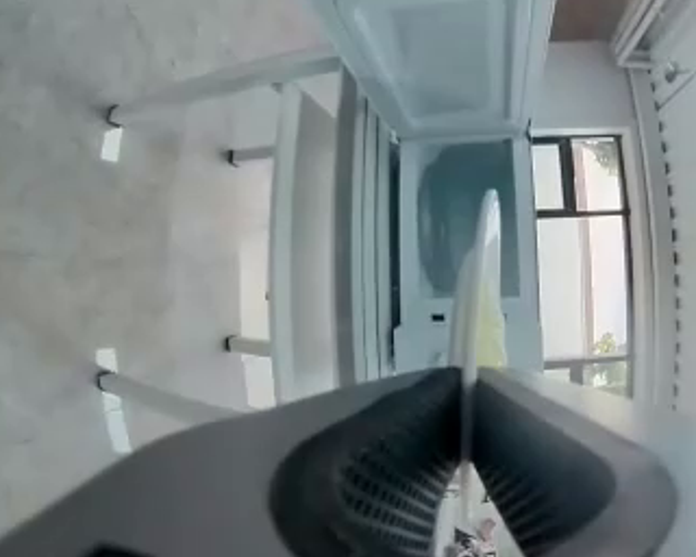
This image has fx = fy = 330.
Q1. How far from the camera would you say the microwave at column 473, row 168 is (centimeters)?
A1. Its depth is about 46.8 cm.

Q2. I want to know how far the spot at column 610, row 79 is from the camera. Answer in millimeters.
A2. That's 2147 mm.

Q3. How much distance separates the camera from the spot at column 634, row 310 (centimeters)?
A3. 245.9 cm or so.

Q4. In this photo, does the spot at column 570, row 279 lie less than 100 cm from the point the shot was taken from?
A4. No.

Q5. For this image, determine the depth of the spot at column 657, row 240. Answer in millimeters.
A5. The camera is 2104 mm from the spot at column 657, row 240.

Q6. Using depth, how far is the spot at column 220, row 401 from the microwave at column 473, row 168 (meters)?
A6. Around 1.094 m.

